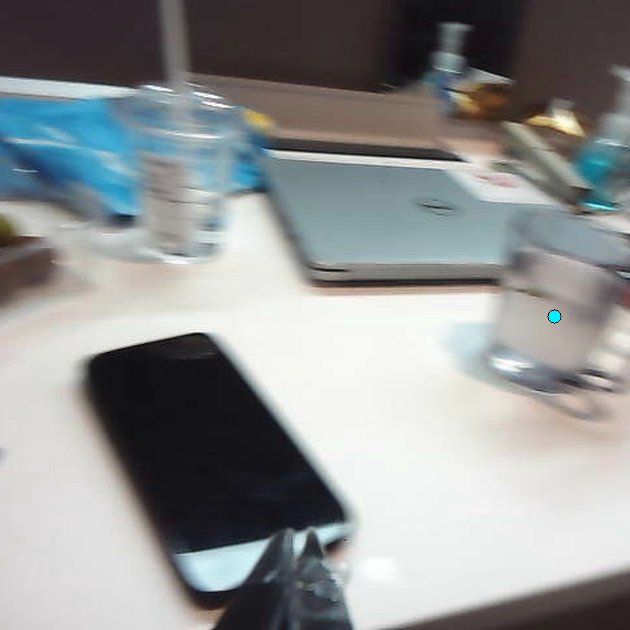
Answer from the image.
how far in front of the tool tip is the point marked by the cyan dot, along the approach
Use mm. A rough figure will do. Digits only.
259
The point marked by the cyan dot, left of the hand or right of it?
right
